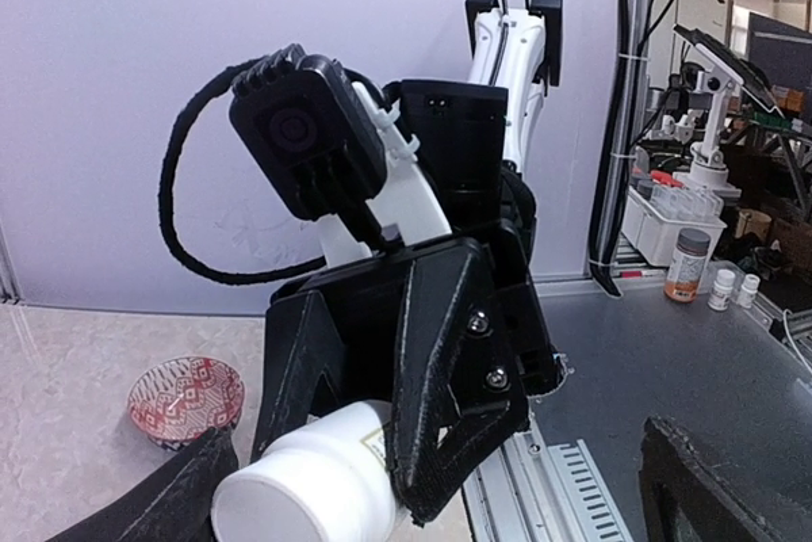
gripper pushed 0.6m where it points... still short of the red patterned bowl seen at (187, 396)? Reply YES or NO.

NO

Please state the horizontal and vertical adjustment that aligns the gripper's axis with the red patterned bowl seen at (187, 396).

left by 0.255m and down by 0.265m

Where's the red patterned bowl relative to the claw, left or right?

left

